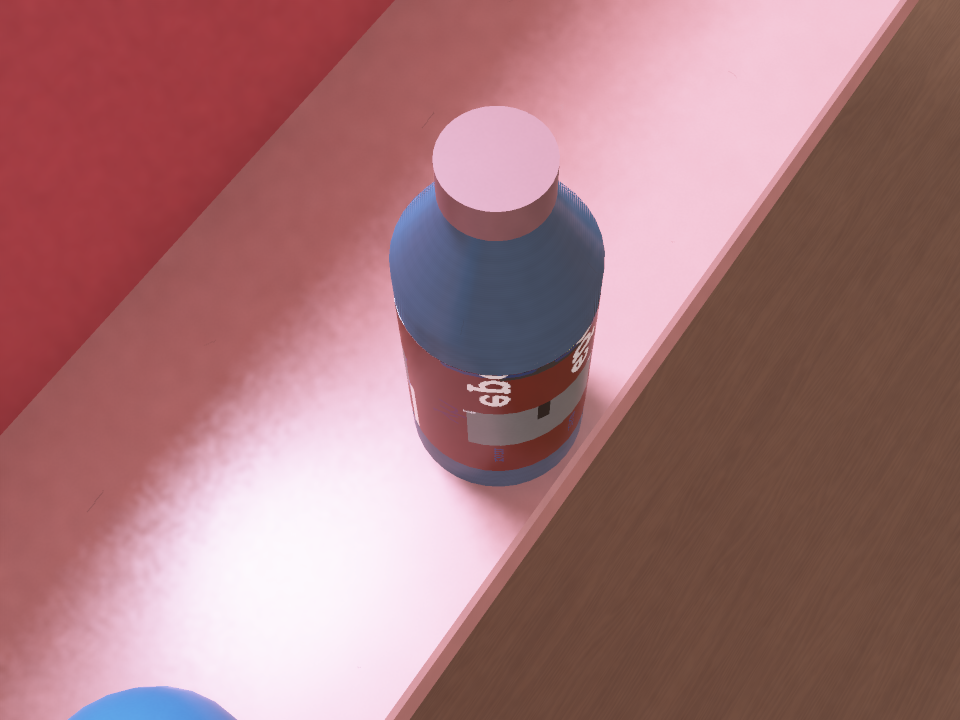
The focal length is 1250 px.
the bottle seen at [497, 300] z-depth (centimeters): 31.4
closer to viewer the spot at pixel [241, 63] vs the spot at pixel [718, 412]: spot at pixel [241, 63]
the spot at pixel [905, 427]-the spot at pixel [273, 64] closer to camera: spot at pixel [273, 64]
the spot at pixel [611, 317] observed depth (centimeters): 44.2
d(the bottle seen at [497, 300], the spot at pixel [241, 63]) (centimeters): 17.2
